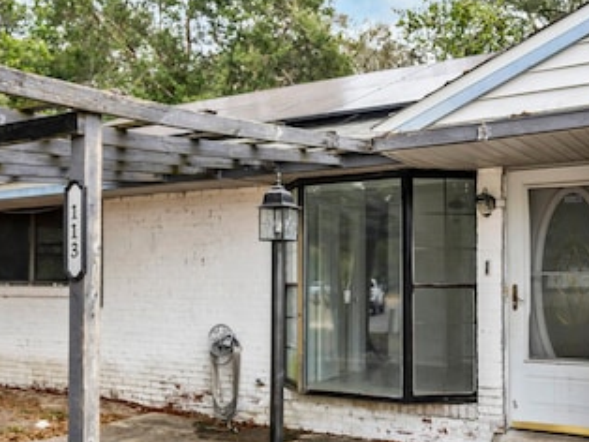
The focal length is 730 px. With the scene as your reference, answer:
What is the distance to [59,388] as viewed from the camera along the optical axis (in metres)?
9.01

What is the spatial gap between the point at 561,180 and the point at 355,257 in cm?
181

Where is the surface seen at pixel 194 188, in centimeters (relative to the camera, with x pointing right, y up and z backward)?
(-105, 34, -765)

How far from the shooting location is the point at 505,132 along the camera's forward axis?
16.1 feet

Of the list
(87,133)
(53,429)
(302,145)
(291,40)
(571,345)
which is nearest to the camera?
(87,133)

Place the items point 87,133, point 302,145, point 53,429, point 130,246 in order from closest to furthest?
point 87,133 < point 302,145 < point 53,429 < point 130,246

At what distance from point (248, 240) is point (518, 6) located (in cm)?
1647

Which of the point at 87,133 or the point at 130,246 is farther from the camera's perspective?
the point at 130,246

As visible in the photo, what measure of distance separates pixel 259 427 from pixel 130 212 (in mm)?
2942

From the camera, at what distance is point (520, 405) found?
590 cm

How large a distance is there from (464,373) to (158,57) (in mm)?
19397

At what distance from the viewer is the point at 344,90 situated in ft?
26.2

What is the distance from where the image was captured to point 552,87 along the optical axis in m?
4.80

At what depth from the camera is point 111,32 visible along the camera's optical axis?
2337 centimetres

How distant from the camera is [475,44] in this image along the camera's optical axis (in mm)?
18698

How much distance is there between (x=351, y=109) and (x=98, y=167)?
3526 mm

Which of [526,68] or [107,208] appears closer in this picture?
[526,68]

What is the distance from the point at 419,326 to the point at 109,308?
3.96m

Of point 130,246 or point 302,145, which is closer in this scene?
point 302,145

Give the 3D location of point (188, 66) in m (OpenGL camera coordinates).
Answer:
(-3.36, 4.87, -23.41)

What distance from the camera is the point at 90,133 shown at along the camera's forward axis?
10.9 feet

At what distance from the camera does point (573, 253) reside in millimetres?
5830

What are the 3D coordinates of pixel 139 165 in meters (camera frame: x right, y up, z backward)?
(-1.19, 0.42, -5.65)
